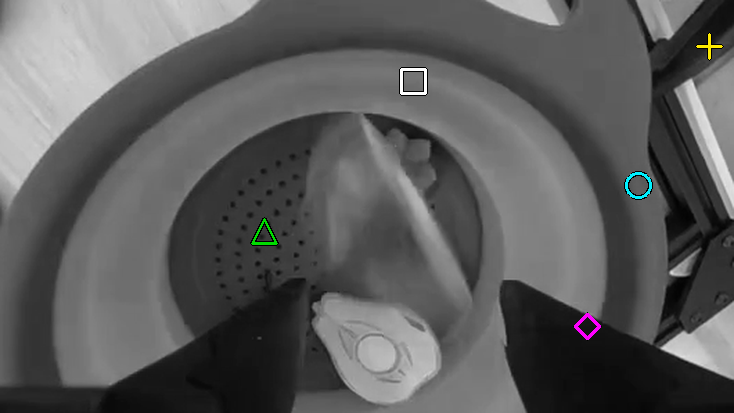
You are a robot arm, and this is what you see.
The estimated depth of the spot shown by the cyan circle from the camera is 12.9 cm.
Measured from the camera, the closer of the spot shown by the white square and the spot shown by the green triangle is the spot shown by the white square.
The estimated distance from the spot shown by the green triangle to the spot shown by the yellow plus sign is 22.9 cm.
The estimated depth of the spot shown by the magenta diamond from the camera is 7.8 cm.
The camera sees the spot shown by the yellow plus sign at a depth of 21.8 cm.
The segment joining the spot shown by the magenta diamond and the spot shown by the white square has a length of 8.5 cm.
